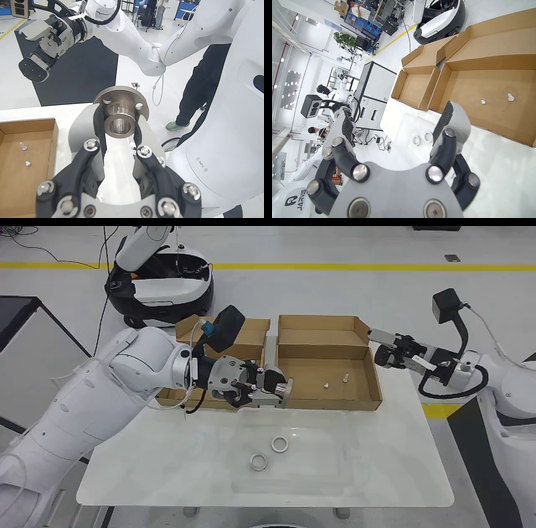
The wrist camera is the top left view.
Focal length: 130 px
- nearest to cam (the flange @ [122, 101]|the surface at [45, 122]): the flange @ [122, 101]
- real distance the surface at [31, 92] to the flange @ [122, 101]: 214 centimeters
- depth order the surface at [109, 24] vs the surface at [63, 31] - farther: the surface at [109, 24]
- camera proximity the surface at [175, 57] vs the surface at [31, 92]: the surface at [175, 57]
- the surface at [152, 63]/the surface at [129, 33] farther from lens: the surface at [152, 63]
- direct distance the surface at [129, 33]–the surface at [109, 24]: 7 centimeters
